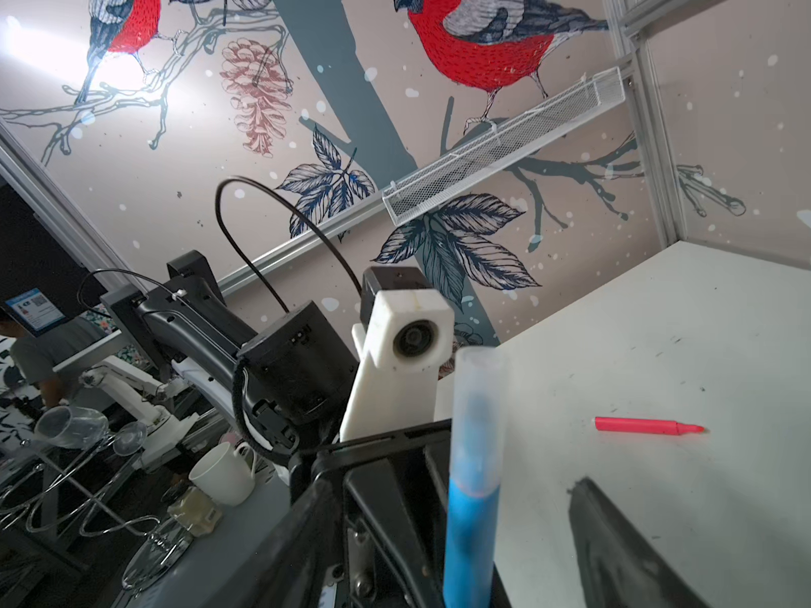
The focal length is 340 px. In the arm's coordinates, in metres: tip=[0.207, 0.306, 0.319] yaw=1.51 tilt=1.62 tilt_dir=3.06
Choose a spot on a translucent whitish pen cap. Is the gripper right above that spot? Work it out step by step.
Translucent whitish pen cap: at (479, 413)
Going straight down, the gripper lands at: (450, 495)
Error right in the picture ≈ 0.016 m
Error up in the picture ≈ 0.002 m
Picture right, in the arm's axes = (cos(yaw), sin(yaw)) = (cos(1.51), sin(1.51)) = (0.061, 0.998)
Picture up, in the arm's axes = (-sin(yaw), cos(yaw)) = (-0.998, 0.061)
Move = error right * picture right + error up * picture up = 0.016 * (0.061, 0.998) + 0.002 * (-0.998, 0.061) = (-0.001, 0.016) m
Goal = tip + move = (0.207, 0.306) + (-0.001, 0.016) = (0.206, 0.322) m
Distance to move = sqrt((-0.001)^2 + 0.016^2) = 0.016 m
Lined up (within 0.02 m)? 0.016 < 0.02, so yes
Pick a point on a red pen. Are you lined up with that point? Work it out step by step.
Red pen: at (609, 424)
Going straight down, the gripper lands at: (450, 495)
Error right in the picture ≈ 0.097 m
Error up in the picture ≈ 0.281 m
Picture right, in the arm's axes = (cos(yaw), sin(yaw)) = (cos(1.51), sin(1.51)) = (0.061, 0.998)
Picture up, in the arm's axes = (-sin(yaw), cos(yaw)) = (-0.998, 0.061)
Move = error right * picture right + error up * picture up = 0.097 * (0.061, 0.998) + 0.281 * (-0.998, 0.061) = (-0.275, 0.114) m
Goal = tip + move = (0.207, 0.306) + (-0.275, 0.114) = (-0.068, 0.420) m
Distance to move = sqrt((-0.275)^2 + 0.114^2) = 0.298 m
Lined up (within 0.02 m)? 0.298 >= 0.02, so no
